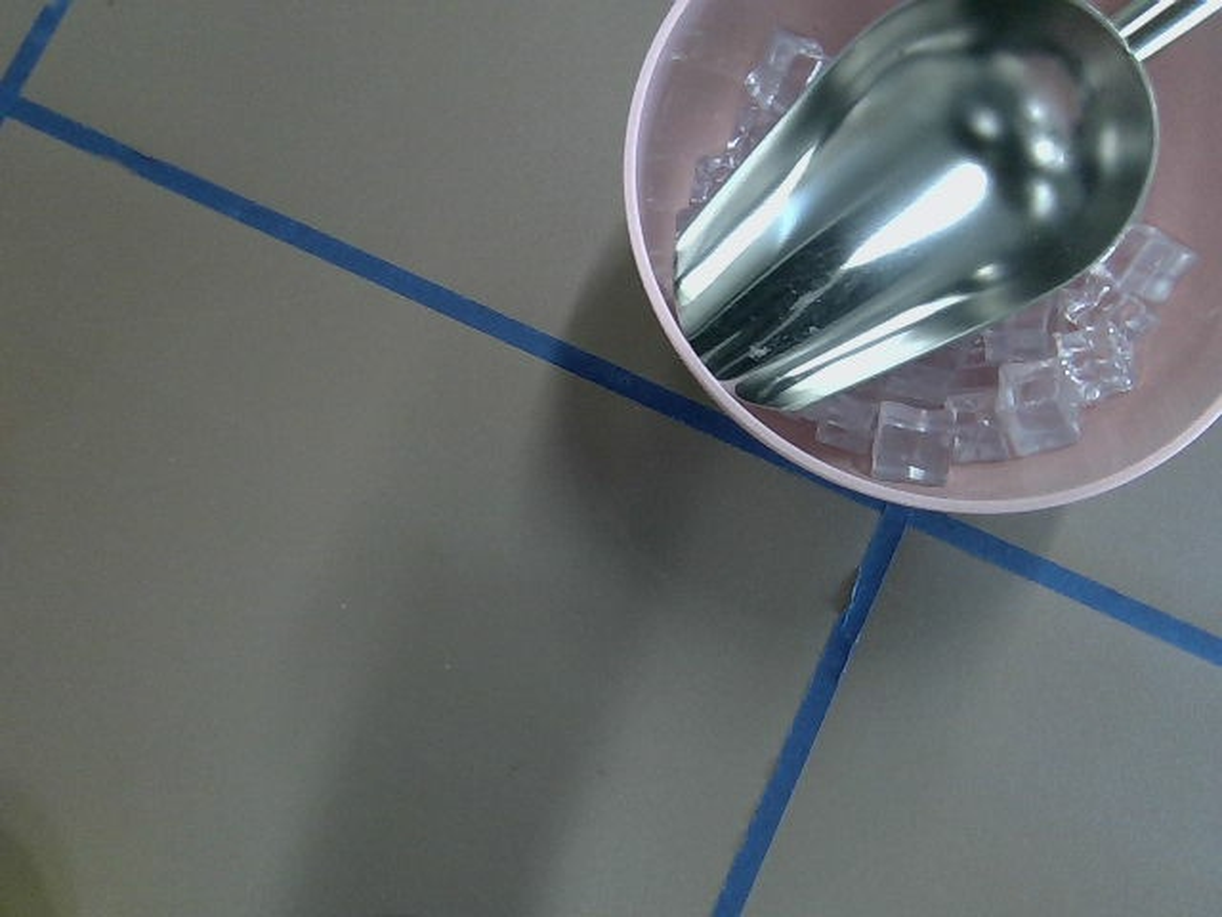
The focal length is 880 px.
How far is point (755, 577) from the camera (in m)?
0.339
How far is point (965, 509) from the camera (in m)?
0.249
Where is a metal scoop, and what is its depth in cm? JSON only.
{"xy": [965, 161], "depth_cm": 27.4}
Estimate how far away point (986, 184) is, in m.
0.274
